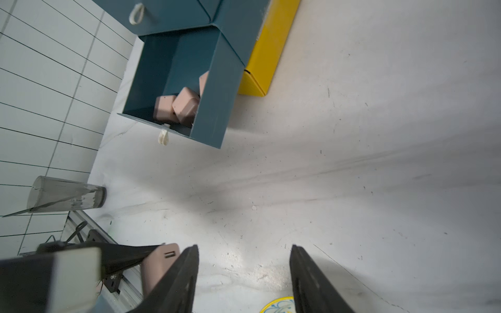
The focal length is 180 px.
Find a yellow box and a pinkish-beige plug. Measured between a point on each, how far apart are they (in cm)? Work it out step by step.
Yellow box: pixel (263, 61), depth ≈ 27.8 cm
Pinkish-beige plug: pixel (185, 104), depth ≈ 26.1 cm
Difference across the image ≈ 13.7 cm
Depth difference = 27.8 - 26.1 = 1.7 cm
Total distance = √(difference across the image² + depth difference²) = √(13.7² + 1.7²) = 13.8 cm
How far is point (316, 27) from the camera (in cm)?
29.8
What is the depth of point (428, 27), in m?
0.221
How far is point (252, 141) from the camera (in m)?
0.310
